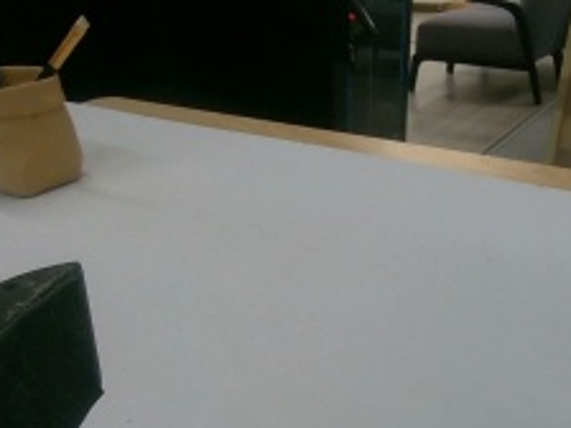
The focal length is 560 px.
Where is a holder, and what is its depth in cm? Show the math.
Position in the image: (21, 131)
Edge pixels: (4, 88), (38, 195)
Span in pixels = √((38 − 4)² + (195 − 88)²) = 112 px
Actual span ≈ 7.5 cm
Distance = focal length × actual span ÷ span in pixels = 560 × 7.5 ÷ 112 = 37.5 cm
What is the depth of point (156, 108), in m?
0.68
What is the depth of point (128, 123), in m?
0.56
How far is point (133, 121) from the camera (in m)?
0.57
